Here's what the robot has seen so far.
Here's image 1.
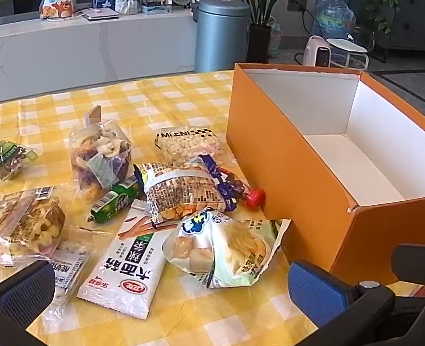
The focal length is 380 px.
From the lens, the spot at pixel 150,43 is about 171 centimeters away.
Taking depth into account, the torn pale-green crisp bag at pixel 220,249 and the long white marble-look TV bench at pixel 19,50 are 151 centimeters apart.
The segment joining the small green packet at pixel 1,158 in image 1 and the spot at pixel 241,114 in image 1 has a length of 31 centimeters.
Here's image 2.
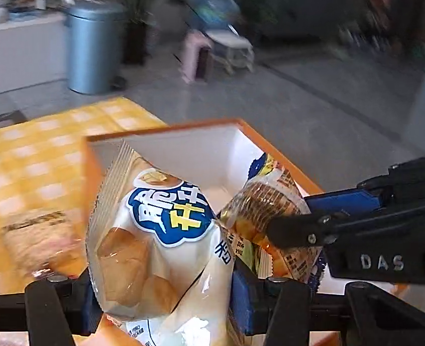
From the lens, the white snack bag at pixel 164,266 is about 12 centimeters away.
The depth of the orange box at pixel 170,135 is 44 centimeters.
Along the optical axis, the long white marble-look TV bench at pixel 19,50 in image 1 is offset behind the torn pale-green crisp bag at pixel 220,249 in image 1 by 111 centimeters.
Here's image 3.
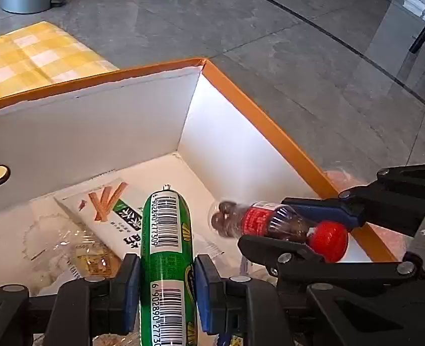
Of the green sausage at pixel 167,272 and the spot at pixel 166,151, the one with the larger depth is the spot at pixel 166,151.
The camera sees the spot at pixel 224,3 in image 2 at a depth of 223 centimeters.
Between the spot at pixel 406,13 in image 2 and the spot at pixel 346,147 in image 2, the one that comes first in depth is the spot at pixel 346,147 in image 2.
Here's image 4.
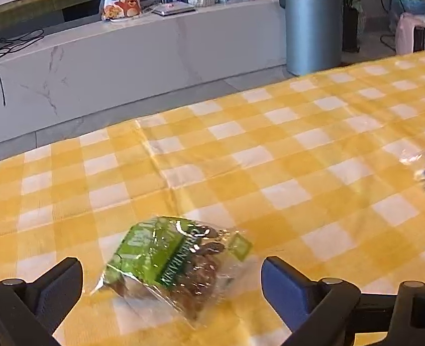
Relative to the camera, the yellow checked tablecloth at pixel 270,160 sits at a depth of 32 centimeters.
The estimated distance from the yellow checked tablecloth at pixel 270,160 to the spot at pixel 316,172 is 4 centimeters.
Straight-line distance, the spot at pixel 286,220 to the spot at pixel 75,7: 150 centimeters.
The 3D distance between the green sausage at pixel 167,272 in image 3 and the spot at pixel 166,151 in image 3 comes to 24 centimeters.
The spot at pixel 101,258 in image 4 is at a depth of 24 centimeters.
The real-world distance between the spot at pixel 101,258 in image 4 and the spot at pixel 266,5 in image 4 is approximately 148 centimeters.
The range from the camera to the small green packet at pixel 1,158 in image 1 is 41 centimeters.
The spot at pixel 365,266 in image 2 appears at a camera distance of 14 centimeters.
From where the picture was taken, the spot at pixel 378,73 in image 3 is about 175 centimeters away.
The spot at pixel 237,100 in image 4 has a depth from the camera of 42 centimeters.
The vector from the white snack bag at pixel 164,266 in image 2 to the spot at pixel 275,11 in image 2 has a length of 272 centimeters.
